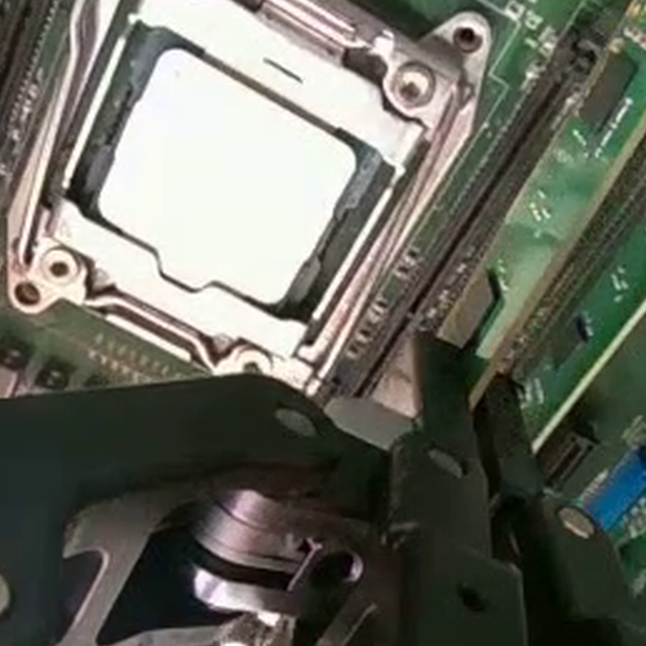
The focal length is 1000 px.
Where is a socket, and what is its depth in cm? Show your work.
Position in the image: (221, 169)
Opposite edges: (53, 72), (429, 203)
Span in pixels = √((429 - 53)² + (203 - 72)²) = 398 px
Physical span ≈ 7.8 cm
Distance from the camera = focal length × physical span / span in pixels = 1000 × 7.8 / 398 = 19.6 cm
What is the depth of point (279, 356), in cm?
22.1
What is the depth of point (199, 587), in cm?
11.0
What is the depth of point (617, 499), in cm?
23.4
